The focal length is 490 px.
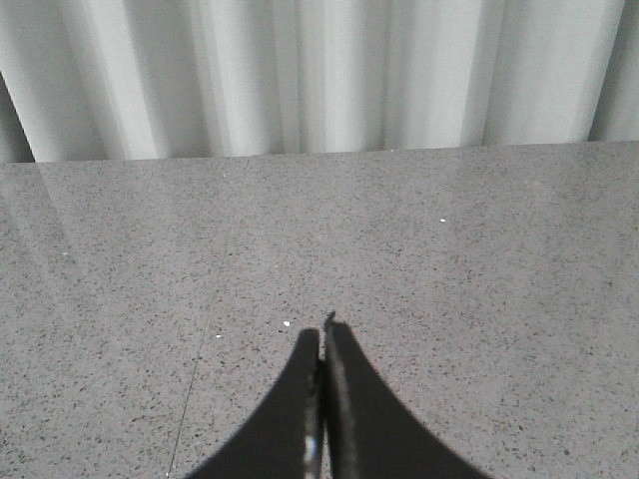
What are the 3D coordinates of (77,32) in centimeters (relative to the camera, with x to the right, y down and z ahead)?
(-28.0, -22.9, 58.2)

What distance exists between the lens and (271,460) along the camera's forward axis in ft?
0.21

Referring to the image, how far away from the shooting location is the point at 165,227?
0.51 m

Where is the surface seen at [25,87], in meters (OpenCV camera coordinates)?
(-0.348, -0.168, 0.594)

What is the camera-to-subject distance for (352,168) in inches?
23.90

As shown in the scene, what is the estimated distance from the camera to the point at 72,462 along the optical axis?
30.3 centimetres

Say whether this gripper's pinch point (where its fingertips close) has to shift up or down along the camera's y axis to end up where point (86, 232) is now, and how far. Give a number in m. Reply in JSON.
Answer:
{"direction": "up", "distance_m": 0.028}

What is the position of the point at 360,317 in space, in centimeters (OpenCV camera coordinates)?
(3.6, 7.2, 39.6)

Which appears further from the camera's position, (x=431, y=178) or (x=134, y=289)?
(x=431, y=178)

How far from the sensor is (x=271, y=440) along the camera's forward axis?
0.07 meters

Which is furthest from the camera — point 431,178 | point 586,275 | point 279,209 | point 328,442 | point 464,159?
point 464,159

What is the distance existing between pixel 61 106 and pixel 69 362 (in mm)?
382

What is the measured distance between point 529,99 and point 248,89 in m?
0.36

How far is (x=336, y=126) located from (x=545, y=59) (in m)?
0.27

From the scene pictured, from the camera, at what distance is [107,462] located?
0.993ft

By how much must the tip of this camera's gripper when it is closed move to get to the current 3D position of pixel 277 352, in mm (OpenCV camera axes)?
(-32, 61, 252)

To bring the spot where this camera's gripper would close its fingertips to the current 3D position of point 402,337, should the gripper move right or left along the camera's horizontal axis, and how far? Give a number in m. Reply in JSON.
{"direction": "right", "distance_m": 0.063}

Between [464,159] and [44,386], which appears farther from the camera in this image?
[464,159]

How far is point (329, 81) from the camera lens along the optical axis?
610 mm

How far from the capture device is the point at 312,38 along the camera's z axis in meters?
0.59

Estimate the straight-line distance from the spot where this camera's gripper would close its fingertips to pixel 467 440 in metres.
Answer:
0.23

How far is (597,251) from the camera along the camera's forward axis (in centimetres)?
45.6

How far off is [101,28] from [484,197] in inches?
18.46

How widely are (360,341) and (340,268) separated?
3.44 inches

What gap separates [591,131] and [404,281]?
43.2 centimetres

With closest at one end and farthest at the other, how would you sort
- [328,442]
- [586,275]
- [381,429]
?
[381,429]
[328,442]
[586,275]

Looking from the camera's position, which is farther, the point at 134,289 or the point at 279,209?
the point at 279,209
